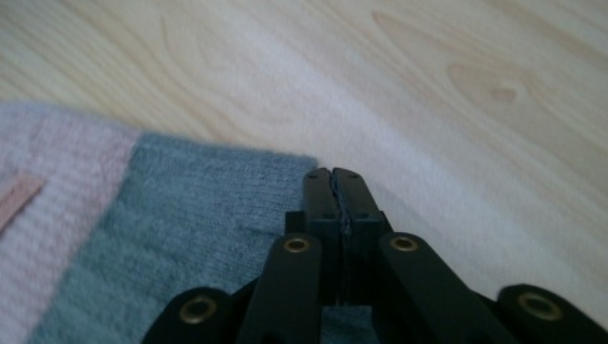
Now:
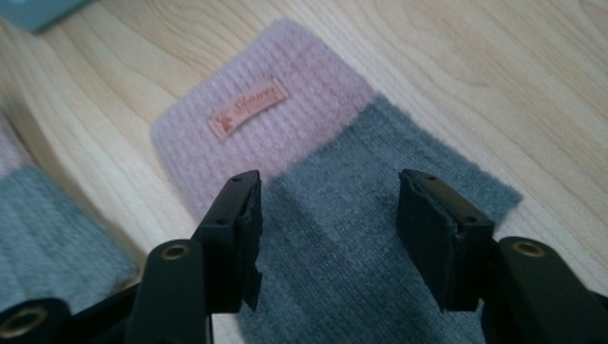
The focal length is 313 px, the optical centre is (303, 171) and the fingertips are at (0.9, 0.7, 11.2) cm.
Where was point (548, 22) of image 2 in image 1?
[345, 40]
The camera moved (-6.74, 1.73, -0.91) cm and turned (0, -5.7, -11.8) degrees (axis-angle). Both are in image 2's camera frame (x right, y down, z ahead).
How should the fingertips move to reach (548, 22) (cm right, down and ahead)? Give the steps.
Same point in image 1: (345, 40)
Lens distortion: small
With the camera's turn undone = (345, 40) rotated by (0, 5.7, 11.8) degrees = (404, 52)
Disparity in x = 404 - 548 = -144 px
Pixels from centre = 404 - 303 = 101 px
Depth = (focal length × move right - pixels from centre × move ahead) / disparity = (313 × (-6.74) - 101 × (-0.91)) / (-144) = (-2109.62 - (-91.91)) / (-144) = -2017.71 / (-144) = 14.0 cm
Right of the camera ≈ 11.1 cm
Down from the camera ≈ -6.8 cm
Offset = (right, down, depth) - fingertips = (11.1, -6.8, 14.0) - (0.9, 0.7, 11.2) = (10.2, -7.5, 2.8) cm
Would closing now pinch that exact spot? no
